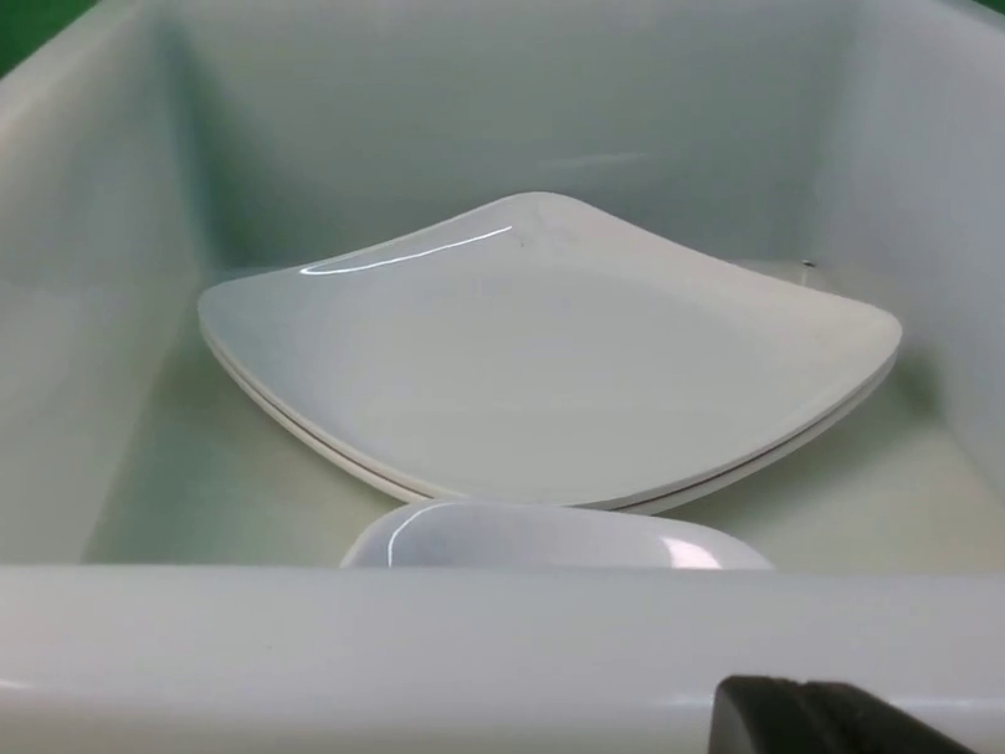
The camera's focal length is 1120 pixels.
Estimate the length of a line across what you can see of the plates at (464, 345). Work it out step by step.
True span ≈ 27.2 cm
Edges: (203, 333), (891, 367)
Apparent span = √((891 − 203)² + (367 − 333)²) = 689 px
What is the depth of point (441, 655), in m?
0.139
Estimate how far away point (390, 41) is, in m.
0.552
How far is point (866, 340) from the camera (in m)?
0.456
